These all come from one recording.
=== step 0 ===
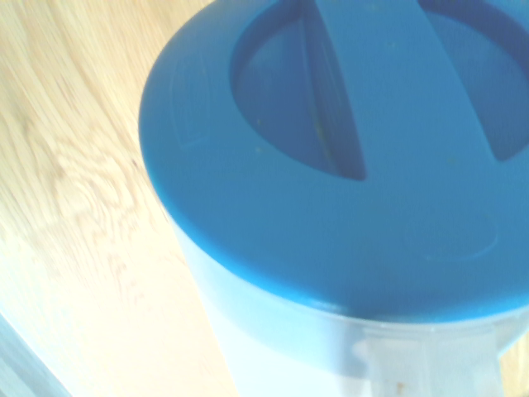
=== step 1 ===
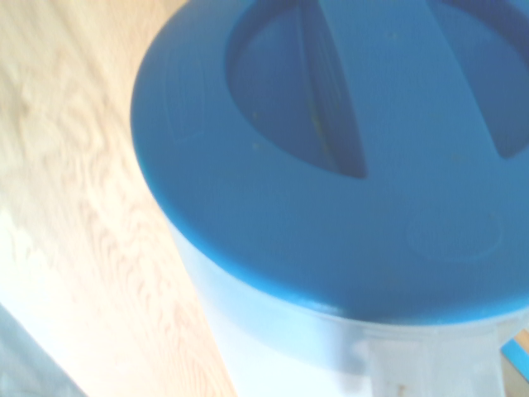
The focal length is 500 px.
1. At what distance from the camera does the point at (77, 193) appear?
40cm
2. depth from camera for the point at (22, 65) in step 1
33cm
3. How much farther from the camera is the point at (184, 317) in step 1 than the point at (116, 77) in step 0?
14cm
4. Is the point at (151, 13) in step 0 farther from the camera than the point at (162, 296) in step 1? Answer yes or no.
No
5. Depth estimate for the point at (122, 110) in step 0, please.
36cm
